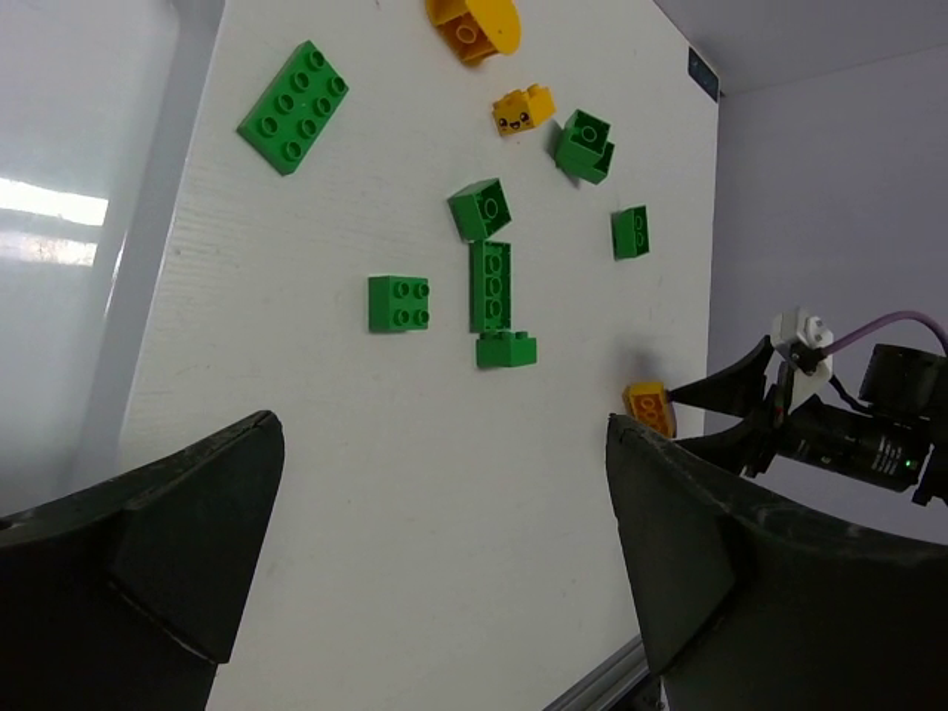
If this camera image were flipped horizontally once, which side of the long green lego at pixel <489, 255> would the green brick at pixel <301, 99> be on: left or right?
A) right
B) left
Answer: A)
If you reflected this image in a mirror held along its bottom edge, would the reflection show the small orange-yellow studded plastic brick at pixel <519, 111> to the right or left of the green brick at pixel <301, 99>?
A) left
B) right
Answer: B)
